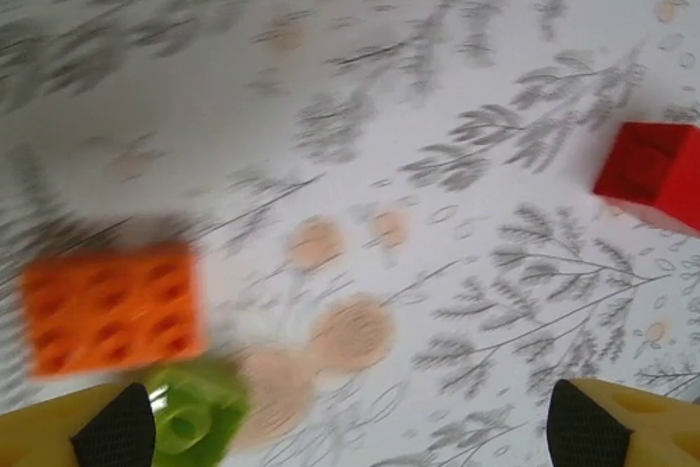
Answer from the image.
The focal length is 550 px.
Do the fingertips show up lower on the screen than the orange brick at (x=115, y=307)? Yes.
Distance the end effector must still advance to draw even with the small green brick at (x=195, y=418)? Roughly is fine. 5 centimetres.
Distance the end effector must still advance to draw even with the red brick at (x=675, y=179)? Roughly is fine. 10 centimetres.
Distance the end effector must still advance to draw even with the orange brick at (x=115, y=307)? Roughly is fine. 5 centimetres.
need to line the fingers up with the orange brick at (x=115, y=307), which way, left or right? Left for the orange brick at (x=115, y=307).
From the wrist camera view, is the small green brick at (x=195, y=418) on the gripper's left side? yes
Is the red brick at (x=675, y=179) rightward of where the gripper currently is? yes
